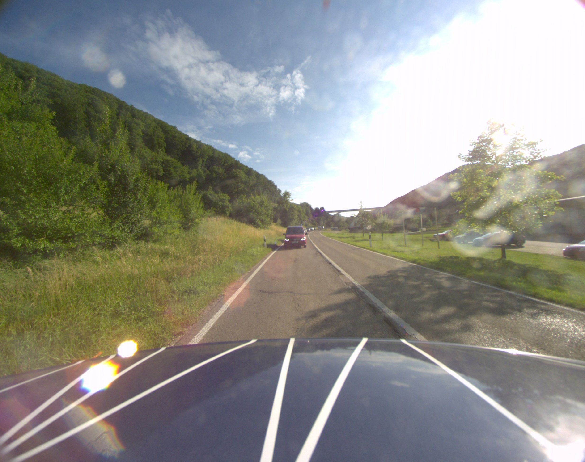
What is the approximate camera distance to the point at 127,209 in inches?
342

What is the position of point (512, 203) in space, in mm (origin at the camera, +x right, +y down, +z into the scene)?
(10887, -1325, 10634)

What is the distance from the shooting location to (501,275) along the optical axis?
772 centimetres

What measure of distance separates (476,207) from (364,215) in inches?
1109

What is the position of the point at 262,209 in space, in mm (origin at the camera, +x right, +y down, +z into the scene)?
(-5037, -3573, 35855)

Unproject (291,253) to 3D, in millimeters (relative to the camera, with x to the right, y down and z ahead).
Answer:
(-45, 1486, 14278)

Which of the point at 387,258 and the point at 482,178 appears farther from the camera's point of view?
the point at 482,178

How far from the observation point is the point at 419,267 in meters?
8.31

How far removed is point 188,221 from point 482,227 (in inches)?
747

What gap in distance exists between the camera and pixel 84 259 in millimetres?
6903

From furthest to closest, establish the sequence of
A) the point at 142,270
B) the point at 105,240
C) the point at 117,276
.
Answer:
the point at 105,240
the point at 142,270
the point at 117,276

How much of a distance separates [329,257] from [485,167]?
9.60 metres

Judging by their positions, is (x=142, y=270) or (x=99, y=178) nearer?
(x=142, y=270)

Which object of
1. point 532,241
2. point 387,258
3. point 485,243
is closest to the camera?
point 387,258

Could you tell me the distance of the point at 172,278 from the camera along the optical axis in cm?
645

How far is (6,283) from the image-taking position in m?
4.58

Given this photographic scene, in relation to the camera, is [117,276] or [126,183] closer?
[117,276]

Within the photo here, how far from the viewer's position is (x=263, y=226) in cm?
3668

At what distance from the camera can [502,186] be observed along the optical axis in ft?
38.1

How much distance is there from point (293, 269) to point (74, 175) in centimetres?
775

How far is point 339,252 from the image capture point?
44.7ft

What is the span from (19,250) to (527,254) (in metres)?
27.4

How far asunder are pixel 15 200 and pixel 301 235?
14339 mm
